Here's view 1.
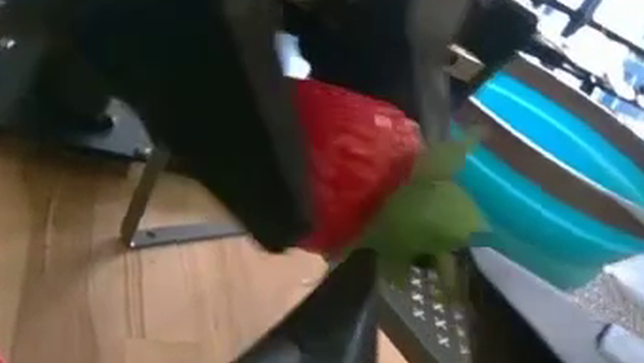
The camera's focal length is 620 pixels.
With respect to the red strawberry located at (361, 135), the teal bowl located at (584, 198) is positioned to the right in the frame.
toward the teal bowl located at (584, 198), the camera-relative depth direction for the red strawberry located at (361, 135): farther
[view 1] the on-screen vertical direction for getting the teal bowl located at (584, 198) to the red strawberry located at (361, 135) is up
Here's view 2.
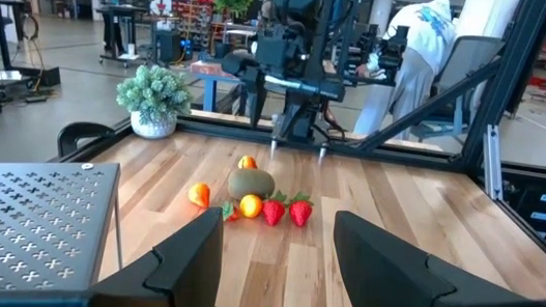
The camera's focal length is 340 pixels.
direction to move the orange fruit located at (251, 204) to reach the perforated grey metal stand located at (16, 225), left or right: left
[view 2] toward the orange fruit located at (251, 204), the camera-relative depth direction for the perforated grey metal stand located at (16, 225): farther
